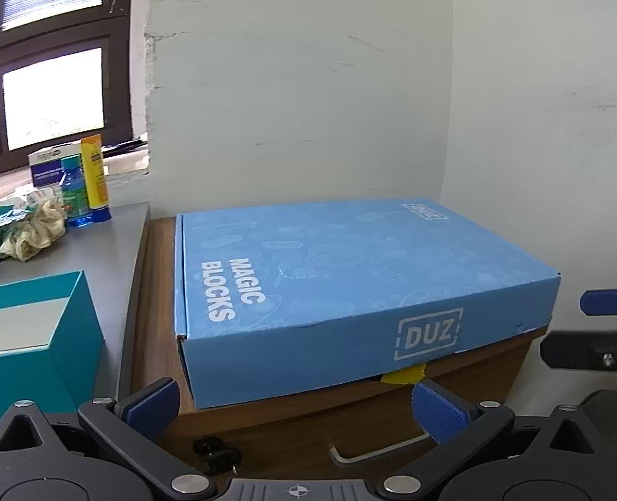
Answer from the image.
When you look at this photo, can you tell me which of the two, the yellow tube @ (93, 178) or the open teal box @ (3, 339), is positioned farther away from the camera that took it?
the yellow tube
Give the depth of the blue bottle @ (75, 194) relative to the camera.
42.0cm
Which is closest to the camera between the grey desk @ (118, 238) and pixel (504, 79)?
the grey desk @ (118, 238)
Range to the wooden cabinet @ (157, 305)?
31.2cm
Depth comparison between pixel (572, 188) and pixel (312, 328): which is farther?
pixel (572, 188)
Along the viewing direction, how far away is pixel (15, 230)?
32.9cm
